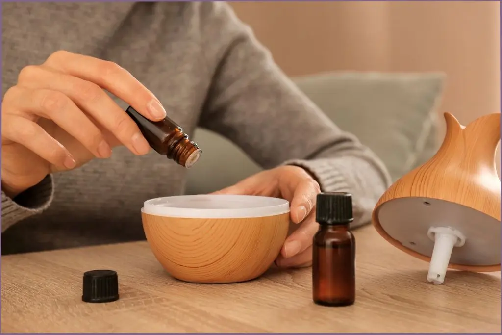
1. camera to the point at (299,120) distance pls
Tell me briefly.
The distance from the camera to the point at (299,120) is 89 cm.
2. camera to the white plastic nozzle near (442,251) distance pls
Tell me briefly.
The distance from the camera to the white plastic nozzle near (442,251) is 55 cm.
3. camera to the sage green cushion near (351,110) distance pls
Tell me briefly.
The distance from the camera to the sage green cushion near (351,110) is 116 cm.
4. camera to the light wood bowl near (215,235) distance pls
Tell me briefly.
The distance from the camera to the light wood bowl near (215,235) is 55 cm.
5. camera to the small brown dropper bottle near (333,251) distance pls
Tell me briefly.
The distance from the camera to the small brown dropper bottle near (333,251) is 51 cm.
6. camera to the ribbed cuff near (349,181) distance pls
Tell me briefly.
The distance from the camera to the ribbed cuff near (349,181) is 75 cm.
